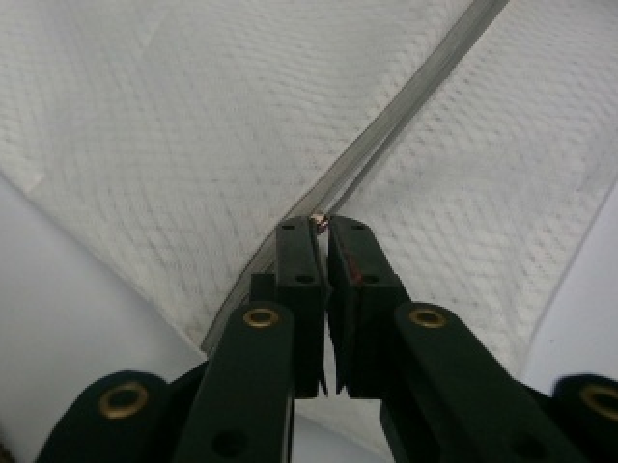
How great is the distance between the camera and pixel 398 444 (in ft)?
0.232

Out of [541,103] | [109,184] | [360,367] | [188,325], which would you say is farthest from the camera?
[541,103]

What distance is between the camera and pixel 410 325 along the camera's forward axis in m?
0.071

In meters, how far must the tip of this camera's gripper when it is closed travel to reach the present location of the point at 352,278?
0.033

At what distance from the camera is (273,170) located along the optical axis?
178 millimetres

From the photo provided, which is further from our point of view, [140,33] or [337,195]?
[140,33]

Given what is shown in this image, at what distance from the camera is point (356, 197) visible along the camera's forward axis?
0.176 meters

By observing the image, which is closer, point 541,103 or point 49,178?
point 49,178

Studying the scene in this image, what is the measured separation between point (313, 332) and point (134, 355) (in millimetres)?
96

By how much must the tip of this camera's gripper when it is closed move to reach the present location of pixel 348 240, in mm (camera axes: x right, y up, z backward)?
(8, 6, 16)

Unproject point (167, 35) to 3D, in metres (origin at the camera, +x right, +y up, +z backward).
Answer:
(-0.072, 0.099, -0.207)

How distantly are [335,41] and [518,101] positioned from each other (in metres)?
0.091

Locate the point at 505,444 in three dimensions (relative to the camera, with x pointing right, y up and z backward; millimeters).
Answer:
(22, -24, -48)

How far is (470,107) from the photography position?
19.4 cm

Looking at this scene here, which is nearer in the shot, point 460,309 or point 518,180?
point 460,309

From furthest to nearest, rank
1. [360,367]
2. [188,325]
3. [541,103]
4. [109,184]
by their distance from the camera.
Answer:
[541,103], [109,184], [188,325], [360,367]

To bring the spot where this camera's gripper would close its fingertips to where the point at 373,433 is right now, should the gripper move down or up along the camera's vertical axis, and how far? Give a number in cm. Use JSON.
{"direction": "down", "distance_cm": 5.3}

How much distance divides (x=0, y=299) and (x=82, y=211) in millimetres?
45

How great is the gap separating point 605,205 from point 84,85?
0.236 meters

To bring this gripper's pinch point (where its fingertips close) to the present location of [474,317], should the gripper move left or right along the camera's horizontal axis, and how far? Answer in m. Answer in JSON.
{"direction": "right", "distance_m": 0.056}

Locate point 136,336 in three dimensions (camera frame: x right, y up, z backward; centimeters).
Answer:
(-6.4, -3.9, -15.0)

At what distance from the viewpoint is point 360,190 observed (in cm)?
17.7

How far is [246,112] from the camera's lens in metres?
0.191

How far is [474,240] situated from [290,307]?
0.111 metres

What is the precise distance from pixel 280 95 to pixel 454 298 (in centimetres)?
11.7

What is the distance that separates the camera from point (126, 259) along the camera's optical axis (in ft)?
0.523

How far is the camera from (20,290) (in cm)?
15.5
